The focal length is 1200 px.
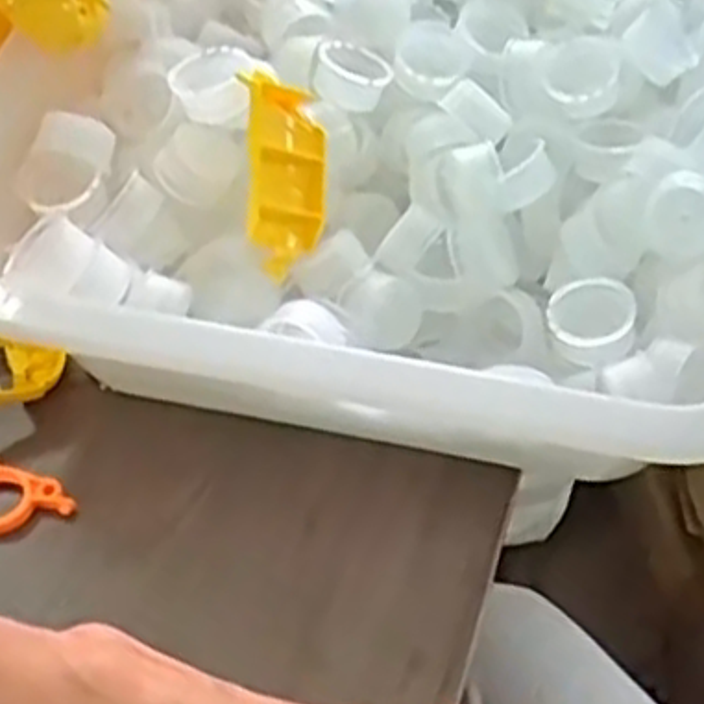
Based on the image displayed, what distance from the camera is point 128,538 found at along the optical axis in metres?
0.427

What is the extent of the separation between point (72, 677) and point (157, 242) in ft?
0.656

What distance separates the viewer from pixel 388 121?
0.466 metres

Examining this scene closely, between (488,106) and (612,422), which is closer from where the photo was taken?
(612,422)

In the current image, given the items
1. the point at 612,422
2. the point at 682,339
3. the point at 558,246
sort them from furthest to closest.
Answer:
the point at 558,246
the point at 682,339
the point at 612,422

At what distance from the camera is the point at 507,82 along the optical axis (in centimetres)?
46.3

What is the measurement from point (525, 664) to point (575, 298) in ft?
0.708

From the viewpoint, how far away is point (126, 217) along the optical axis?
0.434 metres

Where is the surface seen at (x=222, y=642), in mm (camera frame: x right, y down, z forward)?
(-43, 96, 407)

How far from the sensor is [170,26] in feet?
1.553

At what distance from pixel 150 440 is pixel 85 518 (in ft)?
0.117

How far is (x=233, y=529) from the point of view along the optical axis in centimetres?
42.2

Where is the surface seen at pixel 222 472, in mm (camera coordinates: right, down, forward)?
(-46, 43, 432)

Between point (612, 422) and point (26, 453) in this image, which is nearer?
point (612, 422)

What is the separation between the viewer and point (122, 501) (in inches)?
17.06

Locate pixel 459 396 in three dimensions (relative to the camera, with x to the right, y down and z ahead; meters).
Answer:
(0.032, 0.013, 0.352)

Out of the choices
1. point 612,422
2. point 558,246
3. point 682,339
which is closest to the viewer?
point 612,422

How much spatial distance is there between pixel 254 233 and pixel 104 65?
11.2 cm

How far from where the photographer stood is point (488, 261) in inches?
16.95

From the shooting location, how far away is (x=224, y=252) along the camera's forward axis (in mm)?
420

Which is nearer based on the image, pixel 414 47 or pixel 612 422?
pixel 612 422

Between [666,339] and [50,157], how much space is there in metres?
0.226

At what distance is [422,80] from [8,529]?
224 mm
